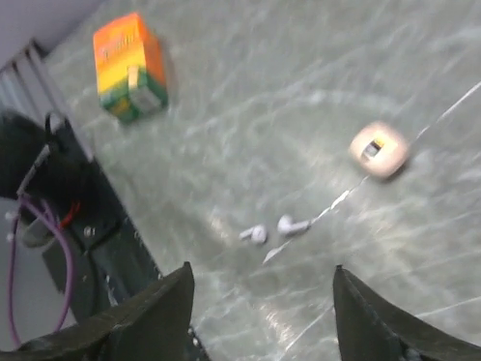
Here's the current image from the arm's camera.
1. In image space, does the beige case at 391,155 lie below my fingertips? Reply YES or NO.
NO
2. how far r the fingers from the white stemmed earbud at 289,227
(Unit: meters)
0.238
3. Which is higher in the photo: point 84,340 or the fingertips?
the fingertips
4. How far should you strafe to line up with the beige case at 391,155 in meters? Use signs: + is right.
0.113
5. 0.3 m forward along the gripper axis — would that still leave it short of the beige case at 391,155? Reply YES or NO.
NO
